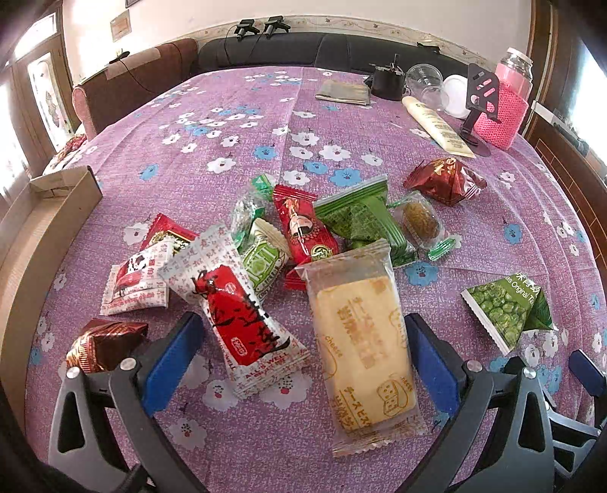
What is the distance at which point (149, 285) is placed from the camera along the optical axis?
99 millimetres

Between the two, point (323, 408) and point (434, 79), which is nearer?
point (323, 408)

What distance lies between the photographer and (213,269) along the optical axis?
9.2 centimetres

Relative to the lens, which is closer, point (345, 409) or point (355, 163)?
point (345, 409)

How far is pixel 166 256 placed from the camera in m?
0.107

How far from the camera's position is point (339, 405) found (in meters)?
0.078

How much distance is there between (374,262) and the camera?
9.9cm

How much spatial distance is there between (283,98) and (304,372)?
351 mm

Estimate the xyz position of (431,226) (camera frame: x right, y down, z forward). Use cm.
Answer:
(8.5, -1.6, 13.5)

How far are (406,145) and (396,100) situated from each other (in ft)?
0.599

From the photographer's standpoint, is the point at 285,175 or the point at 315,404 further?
the point at 285,175

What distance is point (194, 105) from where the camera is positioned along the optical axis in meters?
0.308

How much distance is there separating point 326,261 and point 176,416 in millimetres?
107

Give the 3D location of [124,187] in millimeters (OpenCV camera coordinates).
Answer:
(-181, -64, 182)

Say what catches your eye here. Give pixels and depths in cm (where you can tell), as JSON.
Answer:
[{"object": "red foil snack", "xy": [444, 180], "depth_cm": 15.4}, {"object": "dark sofa", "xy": [303, 49], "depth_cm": 93.1}, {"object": "clear cheese biscuit pack", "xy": [360, 341]}, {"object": "purple flowered tablecloth", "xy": [227, 125], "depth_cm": 24.1}, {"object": "green pea pack", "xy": [508, 307]}, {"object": "cardboard box", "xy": [41, 212]}]

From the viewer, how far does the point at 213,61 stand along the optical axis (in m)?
1.026

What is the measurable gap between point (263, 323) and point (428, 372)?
0.232ft

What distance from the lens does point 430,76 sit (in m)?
0.277
